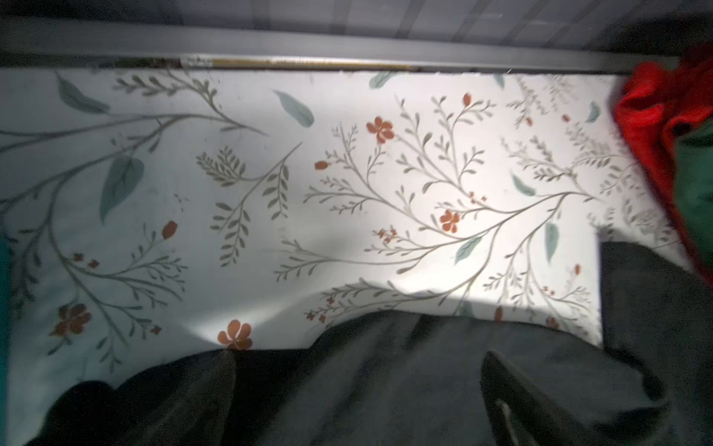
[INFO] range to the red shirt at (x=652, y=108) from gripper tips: 31.6 centimeters.
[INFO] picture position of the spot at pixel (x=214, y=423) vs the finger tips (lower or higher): Lower.
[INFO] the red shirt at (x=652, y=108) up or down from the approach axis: Up.
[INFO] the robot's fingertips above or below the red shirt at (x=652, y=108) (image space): Below.
